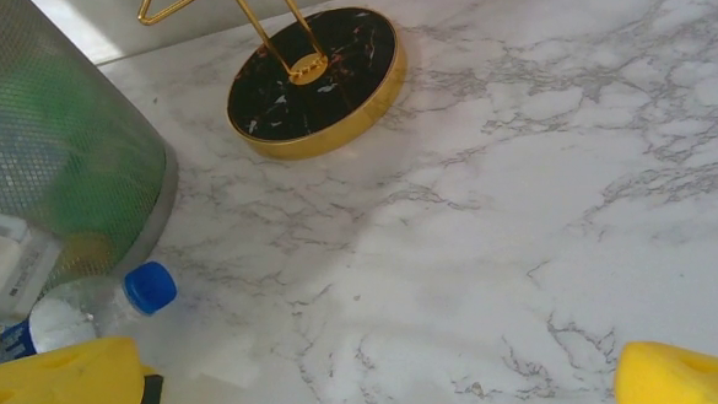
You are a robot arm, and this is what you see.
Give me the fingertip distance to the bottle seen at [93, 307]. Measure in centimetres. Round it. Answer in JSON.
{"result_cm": 28}

